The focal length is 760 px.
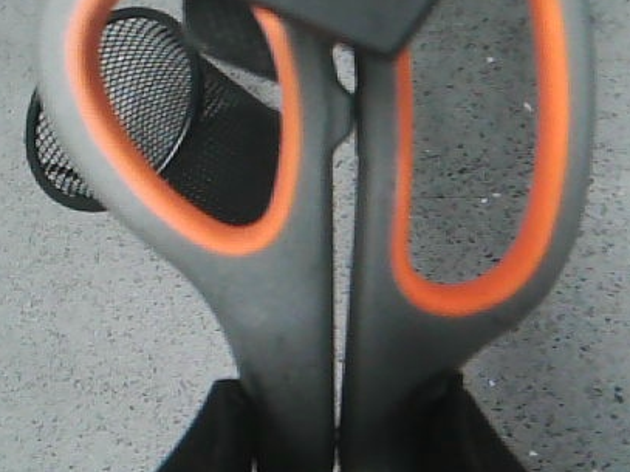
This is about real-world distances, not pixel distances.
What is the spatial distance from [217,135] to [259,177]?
0.137 feet

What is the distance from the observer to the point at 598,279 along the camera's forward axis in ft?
0.99

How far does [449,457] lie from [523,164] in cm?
25.2

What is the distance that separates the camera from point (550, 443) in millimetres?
295

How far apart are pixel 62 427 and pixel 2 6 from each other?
275 mm

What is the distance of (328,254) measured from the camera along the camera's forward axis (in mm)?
102

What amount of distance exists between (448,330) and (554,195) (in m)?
0.02

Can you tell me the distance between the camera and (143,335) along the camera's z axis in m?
0.39

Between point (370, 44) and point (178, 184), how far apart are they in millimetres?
231

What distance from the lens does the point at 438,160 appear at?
1.132 feet

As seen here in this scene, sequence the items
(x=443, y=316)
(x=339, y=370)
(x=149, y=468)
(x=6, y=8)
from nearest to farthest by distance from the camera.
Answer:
(x=443, y=316) → (x=339, y=370) → (x=149, y=468) → (x=6, y=8)

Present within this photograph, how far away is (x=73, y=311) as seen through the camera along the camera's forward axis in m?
0.41

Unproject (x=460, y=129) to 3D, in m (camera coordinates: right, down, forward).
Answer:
(0.066, -0.049, 0.344)

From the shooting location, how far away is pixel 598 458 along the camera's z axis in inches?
11.28

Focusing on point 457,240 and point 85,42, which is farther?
point 457,240

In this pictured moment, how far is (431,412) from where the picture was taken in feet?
0.35

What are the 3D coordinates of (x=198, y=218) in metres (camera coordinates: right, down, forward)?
(-0.015, -0.002, 0.097)

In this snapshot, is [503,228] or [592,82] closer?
[592,82]

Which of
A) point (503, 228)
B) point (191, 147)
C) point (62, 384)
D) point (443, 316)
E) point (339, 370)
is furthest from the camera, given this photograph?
point (62, 384)

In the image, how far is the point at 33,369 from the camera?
416mm

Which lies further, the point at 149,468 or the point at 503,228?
the point at 149,468

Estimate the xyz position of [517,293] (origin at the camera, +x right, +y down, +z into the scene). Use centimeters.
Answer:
(2.7, 0.8, 10.2)

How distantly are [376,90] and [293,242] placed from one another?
0.02 metres
